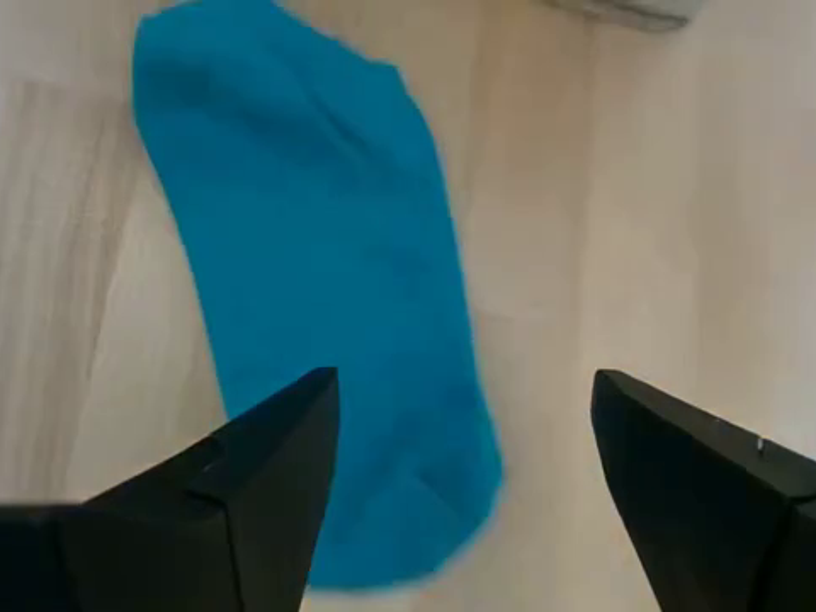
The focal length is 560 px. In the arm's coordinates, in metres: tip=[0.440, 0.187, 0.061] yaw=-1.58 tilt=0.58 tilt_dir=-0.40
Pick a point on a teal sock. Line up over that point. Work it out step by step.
Teal sock: pixel (322, 291)
Going straight down, the gripper lands at: (404, 401)
Error right in the picture ~ -0.025 m
Error up in the picture ~ 0.032 m
Picture right, in the arm's axes = (cos(yaw), sin(yaw)) = (cos(-1.58), sin(-1.58)) = (-0.009, -1.000)
Picture up, in the arm's axes = (-sin(yaw), cos(yaw)) = (1.000, -0.009)
Move = error right * picture right + error up * picture up = -0.025 * (-0.009, -1.000) + 0.032 * (1.000, -0.009) = (0.032, 0.025) m
Goal = tip + move = (0.440, 0.187) + (0.032, 0.025) = (0.472, 0.212) m
Length of the move = sqrt(0.032**2 + 0.025**2) = 0.041 m
Lined up before moving (within 0.02 m)? 0.041 >= 0.02, so no
